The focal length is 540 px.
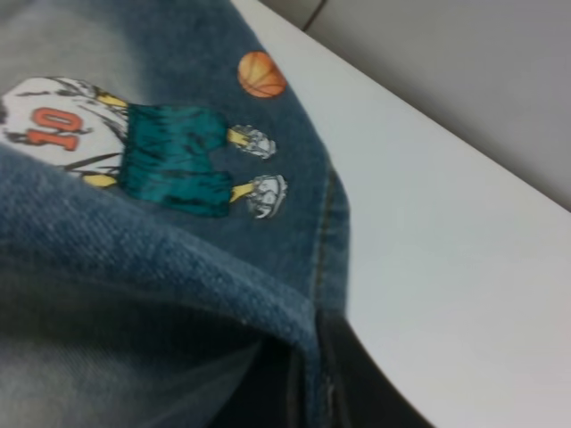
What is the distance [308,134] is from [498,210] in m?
0.14

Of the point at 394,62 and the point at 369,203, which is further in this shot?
the point at 394,62

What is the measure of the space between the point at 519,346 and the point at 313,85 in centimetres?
19.9

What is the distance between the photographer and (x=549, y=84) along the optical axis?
0.34m

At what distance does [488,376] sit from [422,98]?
0.600ft

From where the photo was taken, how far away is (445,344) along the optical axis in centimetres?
30.7

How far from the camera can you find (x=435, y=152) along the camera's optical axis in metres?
0.35

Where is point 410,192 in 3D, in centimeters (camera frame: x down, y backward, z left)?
(-1.4, -33.1, -7.5)

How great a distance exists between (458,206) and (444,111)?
7.1cm

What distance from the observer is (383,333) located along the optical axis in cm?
29.3

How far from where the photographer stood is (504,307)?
332mm

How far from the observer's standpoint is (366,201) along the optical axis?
0.32 m

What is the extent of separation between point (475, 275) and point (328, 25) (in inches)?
7.23

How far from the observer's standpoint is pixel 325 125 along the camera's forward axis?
32.1cm

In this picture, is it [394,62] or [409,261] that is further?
[394,62]

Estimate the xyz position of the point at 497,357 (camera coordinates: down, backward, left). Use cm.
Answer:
(8.3, -31.8, -12.2)

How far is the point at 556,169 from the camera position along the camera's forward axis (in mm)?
394

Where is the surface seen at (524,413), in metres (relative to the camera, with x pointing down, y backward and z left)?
(0.114, -0.314, -0.135)

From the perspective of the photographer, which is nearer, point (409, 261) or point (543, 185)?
point (409, 261)

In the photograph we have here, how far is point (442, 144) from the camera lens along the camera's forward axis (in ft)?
1.16

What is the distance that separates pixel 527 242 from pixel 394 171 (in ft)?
0.34
